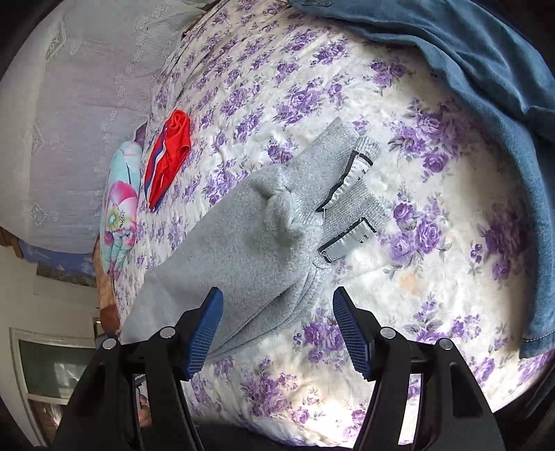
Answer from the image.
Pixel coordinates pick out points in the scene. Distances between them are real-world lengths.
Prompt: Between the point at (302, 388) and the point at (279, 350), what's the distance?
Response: Approximately 44 millimeters.

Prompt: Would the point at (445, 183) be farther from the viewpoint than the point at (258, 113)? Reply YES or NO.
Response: NO.

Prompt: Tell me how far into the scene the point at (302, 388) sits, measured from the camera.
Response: Approximately 157 millimeters.

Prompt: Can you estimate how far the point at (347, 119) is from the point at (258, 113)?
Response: Approximately 143 millimeters.

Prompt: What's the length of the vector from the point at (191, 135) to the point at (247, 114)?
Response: Approximately 196 millimeters.

